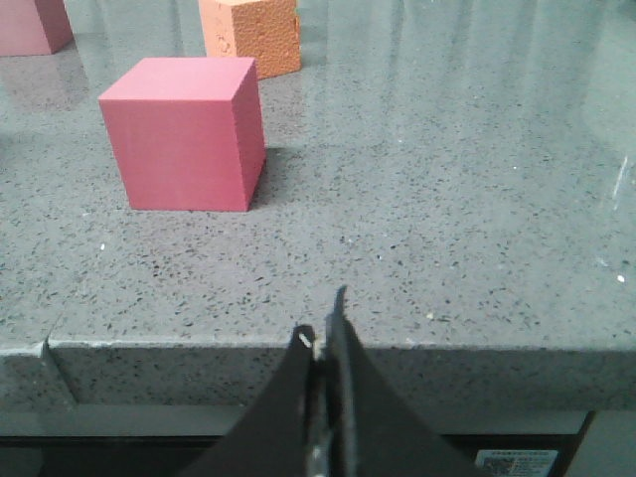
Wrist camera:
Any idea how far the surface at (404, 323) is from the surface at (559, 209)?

11.4 cm.

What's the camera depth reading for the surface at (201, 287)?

20.7 cm.

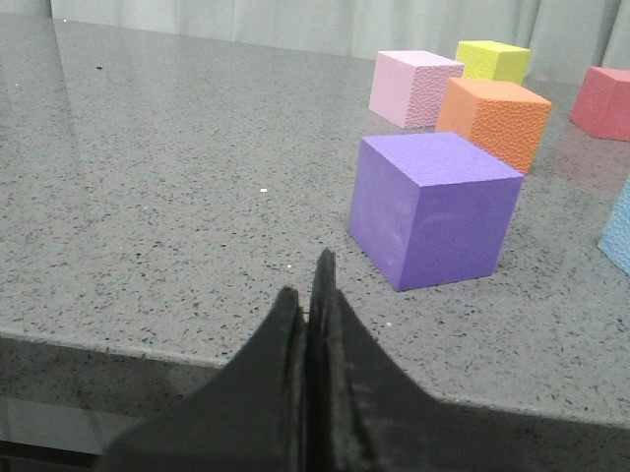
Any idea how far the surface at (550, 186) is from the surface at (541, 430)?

24.0 cm.

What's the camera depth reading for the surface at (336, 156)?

38.9 cm.

